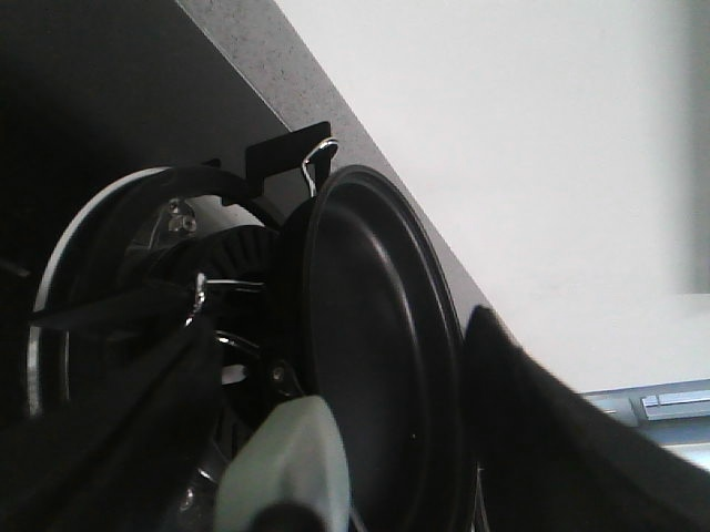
Along the viewing direction, how far away is the spot at (x=438, y=407)? Tell me briefly.
Roughly 27.3 cm.
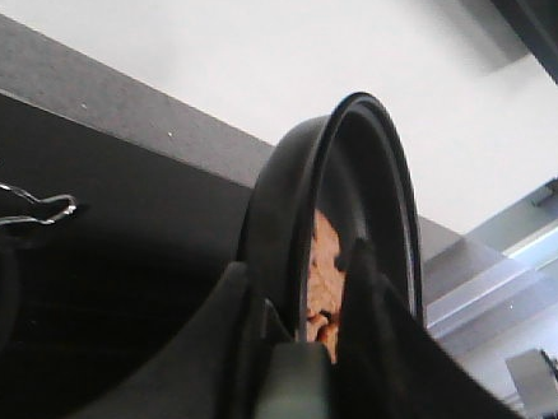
Along the viewing direction, how far away is the spot at (x=181, y=5)? Tell me briefly.
Roughly 57.2 cm.
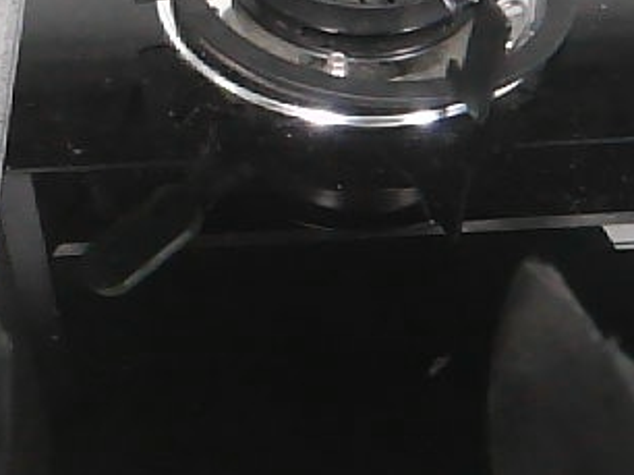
Along the viewing direction, how far away is the spot at (x=471, y=390)? Tell me briefly.
Roughly 32.7 cm.
